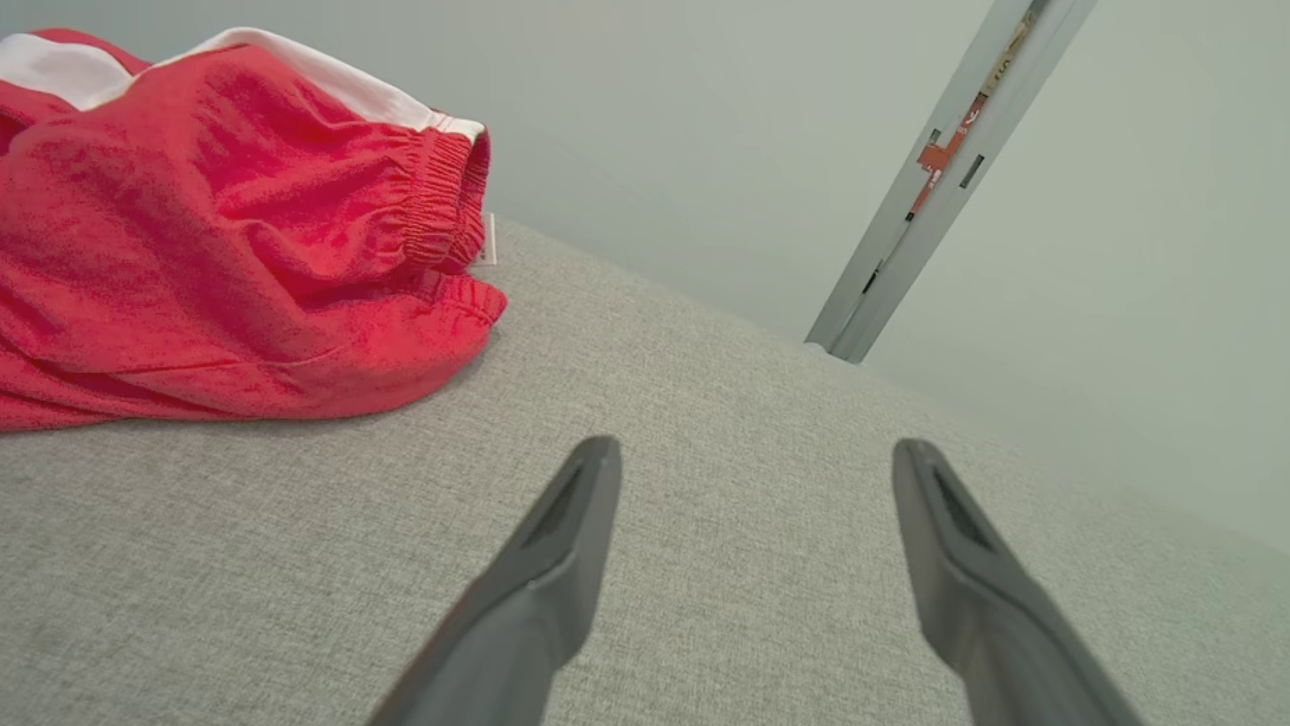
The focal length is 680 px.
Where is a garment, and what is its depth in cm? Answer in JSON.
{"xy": [178, 238], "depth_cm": 19.2}
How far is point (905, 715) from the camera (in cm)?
24.5
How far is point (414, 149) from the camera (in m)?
0.26
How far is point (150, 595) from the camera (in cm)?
17.3
